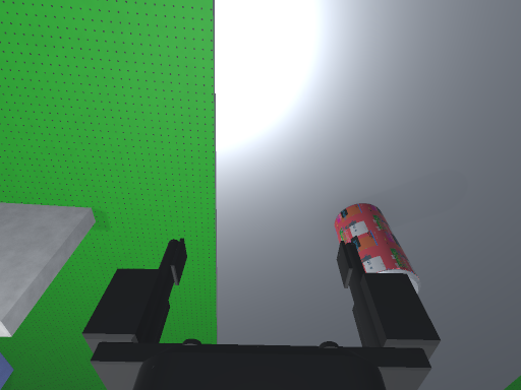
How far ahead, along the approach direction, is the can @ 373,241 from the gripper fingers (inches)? 6.1 inches in the pointing direction.
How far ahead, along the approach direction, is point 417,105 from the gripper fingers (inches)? 9.1 inches in the pointing direction.
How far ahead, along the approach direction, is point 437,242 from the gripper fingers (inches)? 9.2 inches in the pointing direction.
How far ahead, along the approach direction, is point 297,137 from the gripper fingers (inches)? 9.0 inches in the pointing direction.
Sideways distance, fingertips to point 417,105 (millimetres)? I'd say 167 millimetres to the right.
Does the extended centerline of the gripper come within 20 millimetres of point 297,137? No
